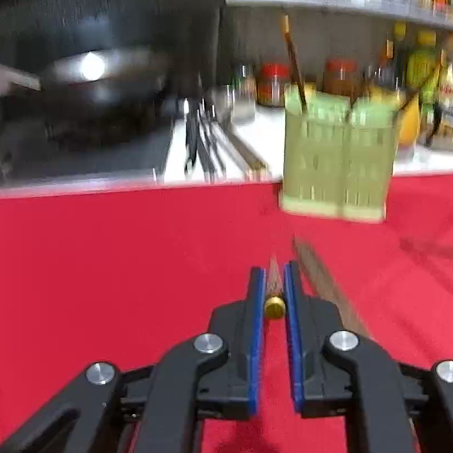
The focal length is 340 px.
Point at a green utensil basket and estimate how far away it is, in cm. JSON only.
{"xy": [338, 164], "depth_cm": 40.0}
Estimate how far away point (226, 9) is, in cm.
75.9
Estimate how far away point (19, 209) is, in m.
0.399
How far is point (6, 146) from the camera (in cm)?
59.8
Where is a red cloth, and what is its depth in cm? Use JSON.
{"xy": [44, 287], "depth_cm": 28.5}
